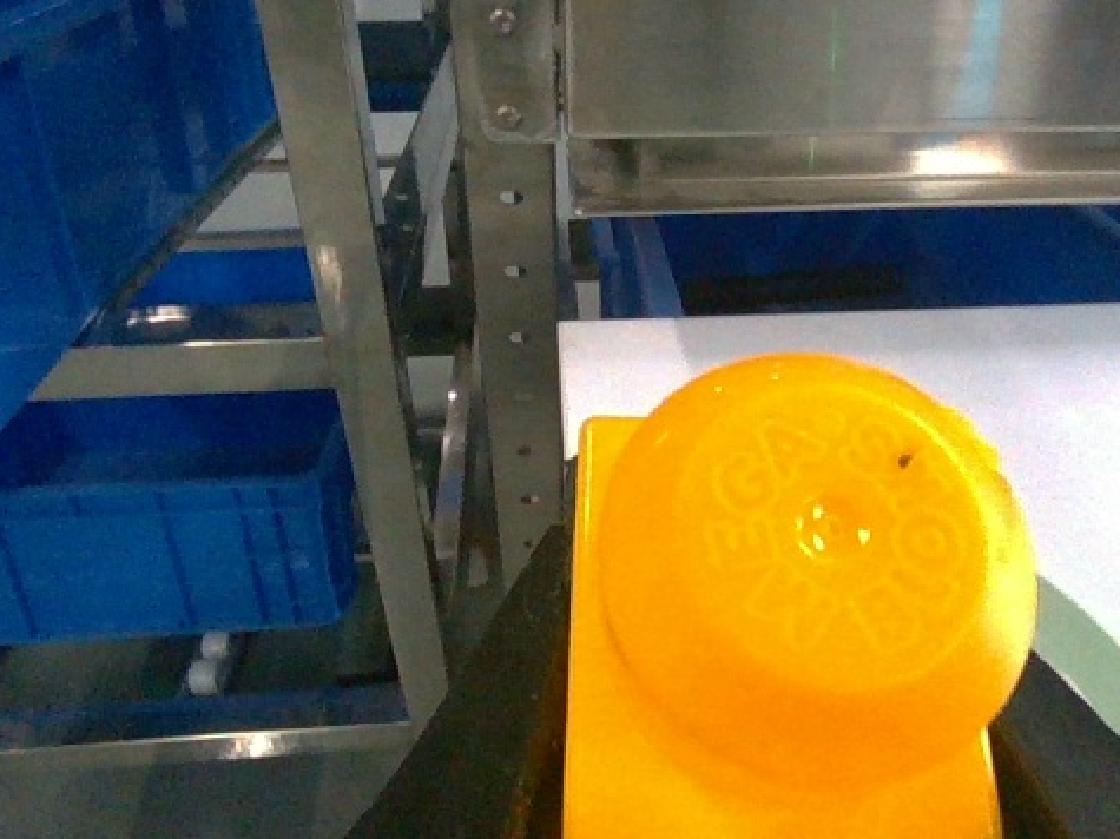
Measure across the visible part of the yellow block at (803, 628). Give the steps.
Actual size: about 3.3 cm
Edge pixels: (573, 620), (1032, 637)
Size in pixels = sqrt((1032 - 573)^2 + (637 - 620)^2) = 459 px
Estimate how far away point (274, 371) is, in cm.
54.6
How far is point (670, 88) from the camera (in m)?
0.339
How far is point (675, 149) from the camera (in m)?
0.383
